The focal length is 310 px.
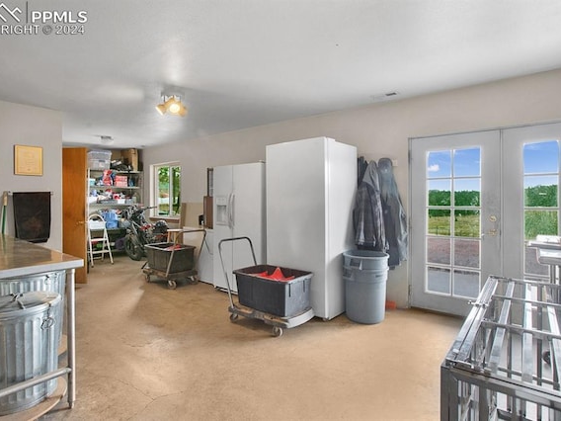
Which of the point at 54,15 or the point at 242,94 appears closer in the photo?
the point at 54,15

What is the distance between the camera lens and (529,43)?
246 centimetres

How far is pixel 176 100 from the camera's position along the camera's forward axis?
3.39m

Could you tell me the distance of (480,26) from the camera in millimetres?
2219

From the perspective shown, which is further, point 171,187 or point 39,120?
point 171,187

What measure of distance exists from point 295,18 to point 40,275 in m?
2.67

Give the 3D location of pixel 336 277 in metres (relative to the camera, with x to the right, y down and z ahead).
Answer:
(0.63, 0.75, 3.55)

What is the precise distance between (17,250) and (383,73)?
11.3 ft

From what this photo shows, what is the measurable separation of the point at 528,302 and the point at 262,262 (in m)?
3.16

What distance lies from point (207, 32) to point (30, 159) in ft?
10.8

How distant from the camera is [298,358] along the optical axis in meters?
2.67

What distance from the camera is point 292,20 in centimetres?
215

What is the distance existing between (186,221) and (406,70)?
497 centimetres

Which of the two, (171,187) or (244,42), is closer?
(244,42)

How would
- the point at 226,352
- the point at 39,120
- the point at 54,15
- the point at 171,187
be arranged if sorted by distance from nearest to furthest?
the point at 54,15, the point at 226,352, the point at 39,120, the point at 171,187

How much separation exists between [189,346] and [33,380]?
1.26 meters

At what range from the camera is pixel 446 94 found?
11.6 feet

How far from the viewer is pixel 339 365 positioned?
8.37 feet

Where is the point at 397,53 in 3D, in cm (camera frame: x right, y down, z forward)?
(98, -132, 264)

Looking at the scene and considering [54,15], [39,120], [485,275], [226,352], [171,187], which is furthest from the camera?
[171,187]

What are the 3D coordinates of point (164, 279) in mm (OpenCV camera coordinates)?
(-1848, 1092, 4998)

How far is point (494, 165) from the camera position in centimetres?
330

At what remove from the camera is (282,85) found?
3.39 meters
